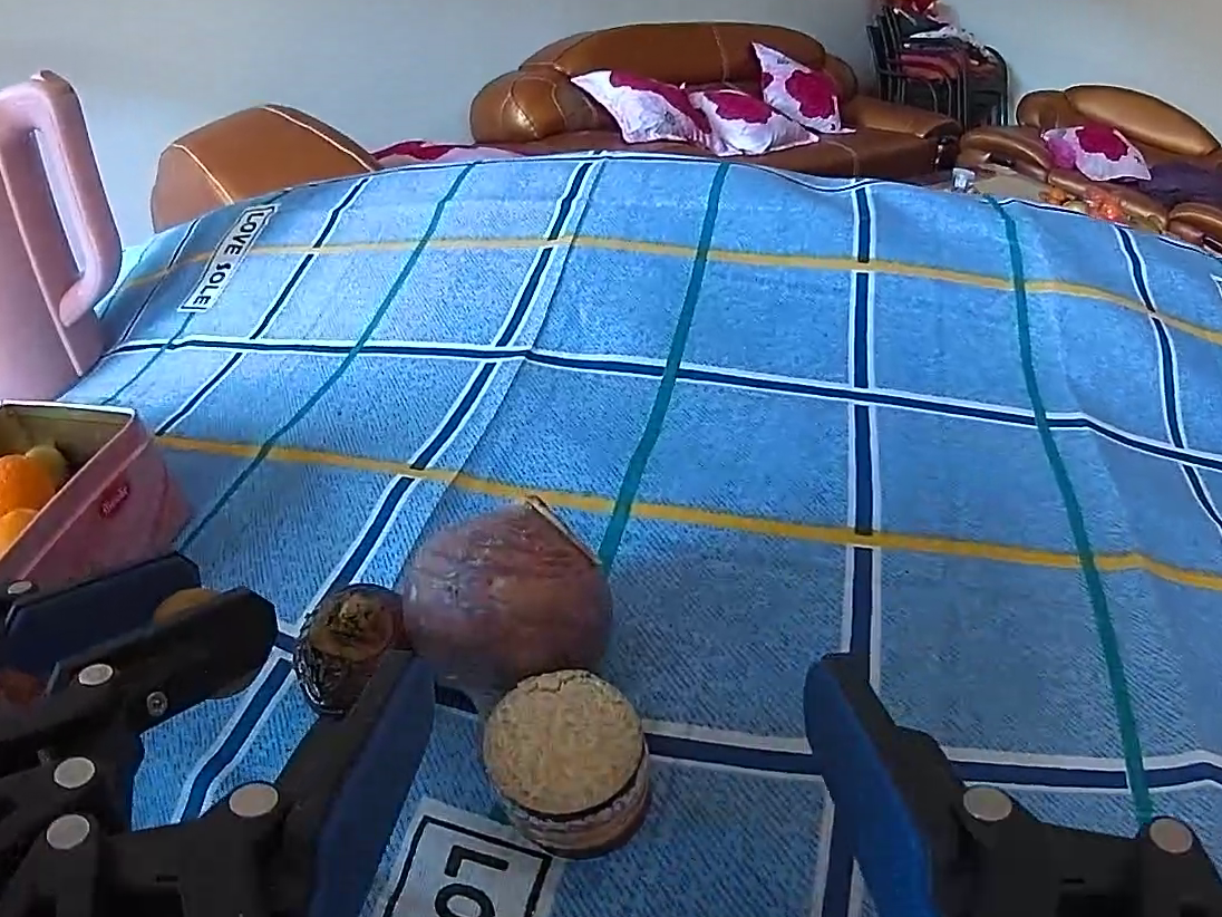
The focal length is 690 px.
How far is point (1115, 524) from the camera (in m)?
0.192
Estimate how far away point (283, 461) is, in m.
0.254
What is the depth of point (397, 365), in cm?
30.0
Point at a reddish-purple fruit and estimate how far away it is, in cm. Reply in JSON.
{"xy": [504, 599], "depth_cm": 14.1}
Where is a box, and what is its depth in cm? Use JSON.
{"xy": [119, 508], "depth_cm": 19.7}
